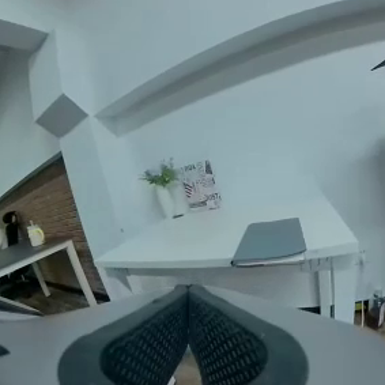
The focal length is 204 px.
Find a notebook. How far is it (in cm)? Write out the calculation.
Location: (270, 240)
Opposite edges: (238, 245), (302, 236)
Size in the image = sqrt((302 - 238)**2 + (245 - 236)**2) = 65 px
Actual size ~ 15.5 cm
Distance = focal length * actual size / size in the image = 204 * 15.5 / 65 = 48.6 cm
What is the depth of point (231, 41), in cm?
78.3
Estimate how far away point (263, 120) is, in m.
0.912
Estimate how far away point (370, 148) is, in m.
0.719
